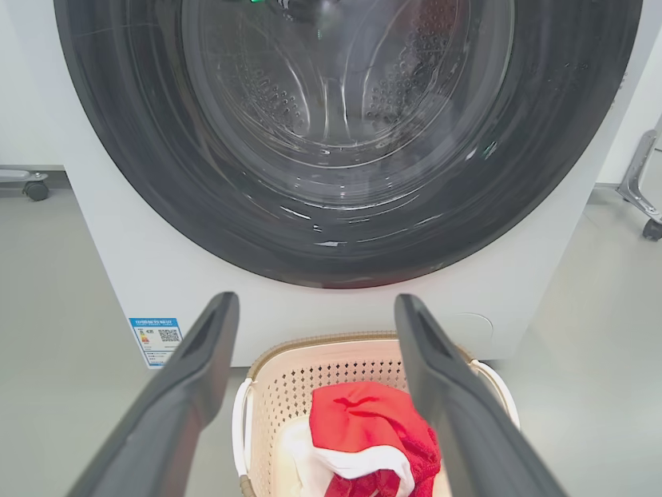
Give the 3D distance separating the point at (65, 238) and the point at (562, 284). Measure in centimetres. Answer: 108.1
Checking: how far is the point at (436, 102) from my camera right now? Measure in centimetres. Answer: 41.1
In this picture, how far from the camera is the washing machine door seen at (116, 159)? Measure in centimetres. Answer: 35.7
Which of the point at (562, 284) and the point at (126, 180) is the camera farther from? Answer: point at (562, 284)
How far away does the point at (219, 96) sit from the point where this was shot? Measure in centimetres. Answer: 38.6
